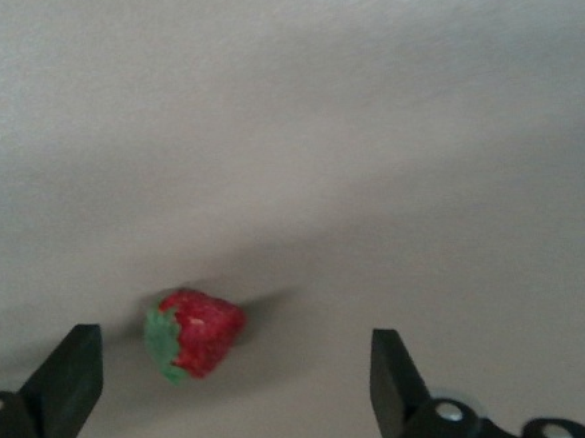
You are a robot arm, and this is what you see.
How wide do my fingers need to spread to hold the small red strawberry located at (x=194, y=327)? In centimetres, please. 3.0 centimetres.
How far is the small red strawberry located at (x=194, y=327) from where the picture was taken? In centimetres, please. 17.5 centimetres.
